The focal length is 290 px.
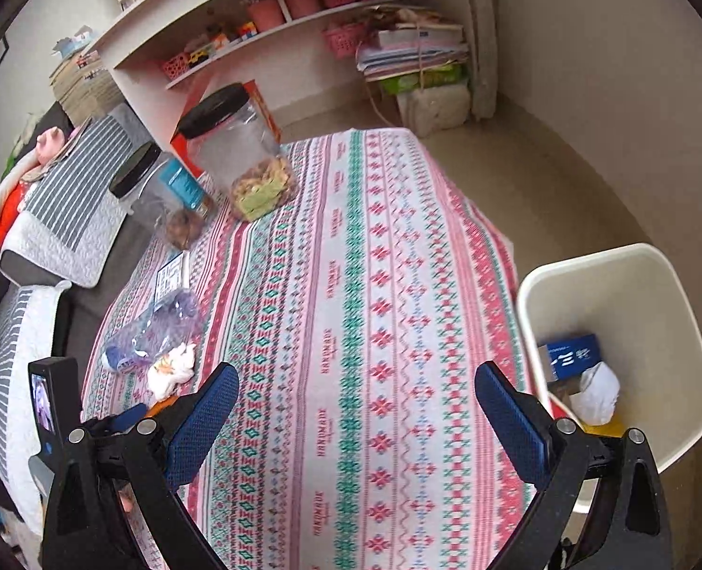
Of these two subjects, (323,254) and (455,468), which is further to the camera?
(323,254)

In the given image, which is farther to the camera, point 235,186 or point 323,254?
point 235,186

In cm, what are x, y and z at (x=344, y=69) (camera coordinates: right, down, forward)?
(-3.2, -87.1, 93.8)

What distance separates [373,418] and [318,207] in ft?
0.804

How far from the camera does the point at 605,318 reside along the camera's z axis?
0.288 metres

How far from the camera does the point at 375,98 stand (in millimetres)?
802

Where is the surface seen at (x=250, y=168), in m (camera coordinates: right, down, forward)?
(-0.122, -0.141, 0.317)

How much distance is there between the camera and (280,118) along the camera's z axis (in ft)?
3.487

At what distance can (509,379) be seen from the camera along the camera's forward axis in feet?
0.620

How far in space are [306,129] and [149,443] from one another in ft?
3.870

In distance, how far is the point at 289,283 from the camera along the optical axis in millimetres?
301

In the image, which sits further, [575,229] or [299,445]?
[575,229]

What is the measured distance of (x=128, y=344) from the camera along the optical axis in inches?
10.60

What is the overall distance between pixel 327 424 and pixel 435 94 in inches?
32.97

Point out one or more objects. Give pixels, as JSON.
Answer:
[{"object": "white bin", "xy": [664, 307]}]

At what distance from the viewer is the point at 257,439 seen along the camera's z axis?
0.221 meters

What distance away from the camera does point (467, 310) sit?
0.752 ft

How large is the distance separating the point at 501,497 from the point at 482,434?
55mm
